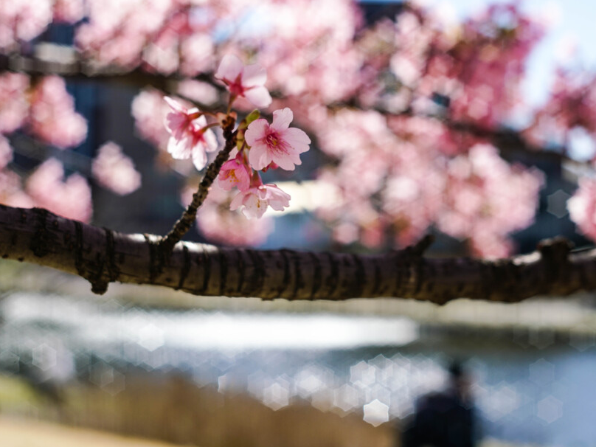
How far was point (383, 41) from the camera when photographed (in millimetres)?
6242

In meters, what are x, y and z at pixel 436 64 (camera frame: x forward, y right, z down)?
(5.80, 1.27, -1.46)

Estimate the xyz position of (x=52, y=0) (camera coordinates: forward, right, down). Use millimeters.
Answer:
(6544, -2536, -2301)

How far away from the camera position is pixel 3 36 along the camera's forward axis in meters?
6.37

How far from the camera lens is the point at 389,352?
20.8 m

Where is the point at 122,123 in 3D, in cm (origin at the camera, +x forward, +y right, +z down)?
(3261, -900, -514)

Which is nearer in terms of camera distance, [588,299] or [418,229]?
[418,229]

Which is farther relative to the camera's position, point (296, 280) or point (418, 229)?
point (418, 229)

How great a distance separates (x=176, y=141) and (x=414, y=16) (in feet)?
17.0

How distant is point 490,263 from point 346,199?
734 centimetres

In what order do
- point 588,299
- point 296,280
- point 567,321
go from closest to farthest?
1. point 296,280
2. point 567,321
3. point 588,299

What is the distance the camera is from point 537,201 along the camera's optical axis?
12459mm

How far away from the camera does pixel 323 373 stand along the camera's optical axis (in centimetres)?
1750

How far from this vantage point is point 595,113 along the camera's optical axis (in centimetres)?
607

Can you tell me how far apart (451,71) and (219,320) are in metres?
22.9

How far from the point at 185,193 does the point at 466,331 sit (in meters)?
20.2

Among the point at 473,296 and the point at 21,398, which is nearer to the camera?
the point at 473,296

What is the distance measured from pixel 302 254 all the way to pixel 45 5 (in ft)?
20.0

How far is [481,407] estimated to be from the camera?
1354cm

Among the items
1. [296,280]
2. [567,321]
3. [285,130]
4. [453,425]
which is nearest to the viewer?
[285,130]

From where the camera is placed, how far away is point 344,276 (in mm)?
1670

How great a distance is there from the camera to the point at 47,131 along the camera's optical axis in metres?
8.44

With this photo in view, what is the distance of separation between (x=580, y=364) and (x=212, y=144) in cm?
2124
